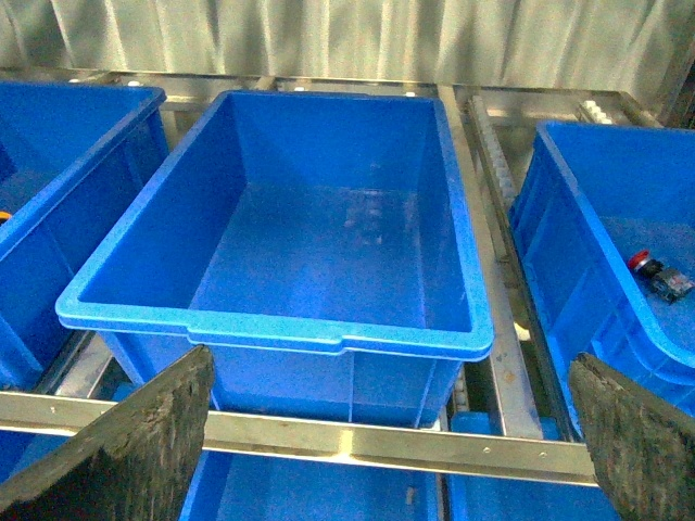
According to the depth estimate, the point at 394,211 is 75.8cm from the camera.
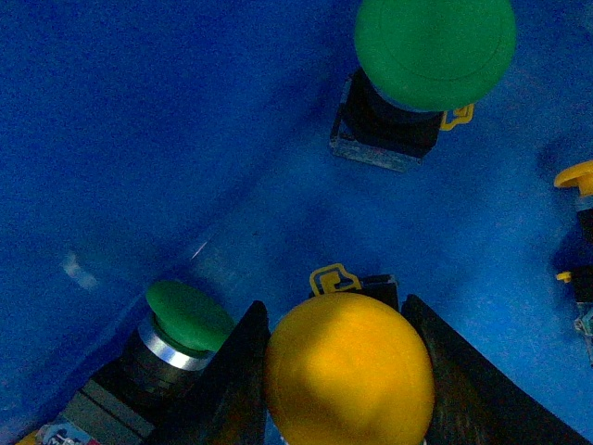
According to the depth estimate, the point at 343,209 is 15.4cm from the camera.
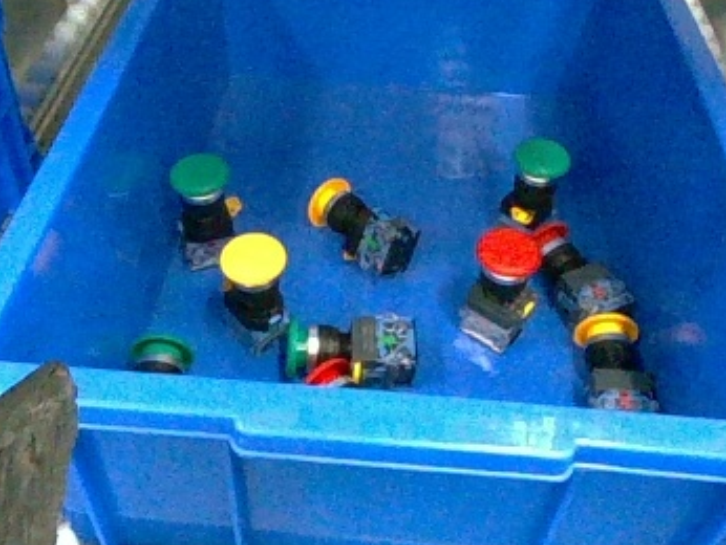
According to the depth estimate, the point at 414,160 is 69.4cm from the camera.
